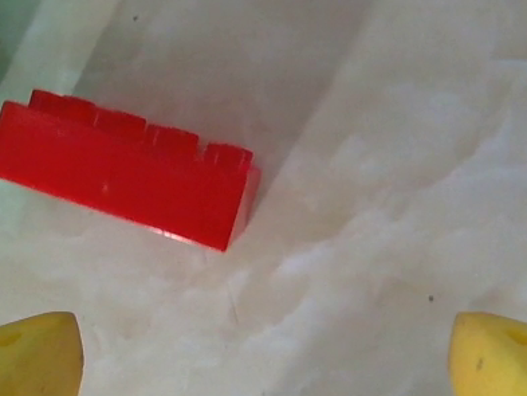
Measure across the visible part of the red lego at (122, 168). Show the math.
True span ~ 2.5 cm
Opposite edges: (109, 213), (139, 117)
Span in pixels = sqrt((139 - 109)**2 + (213 - 117)**2) = 101 px
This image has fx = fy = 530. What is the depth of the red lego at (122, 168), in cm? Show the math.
Depth = focal length * true span / span in pixels = 530 * 2.5 / 101 = 13.1 cm
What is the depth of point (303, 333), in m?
0.152
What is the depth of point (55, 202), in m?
0.160
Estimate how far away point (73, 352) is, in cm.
9.0
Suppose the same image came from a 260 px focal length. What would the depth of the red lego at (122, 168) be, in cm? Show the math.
Depth = focal length * true span / span in pixels = 260 * 2.5 / 101 = 6.4 cm
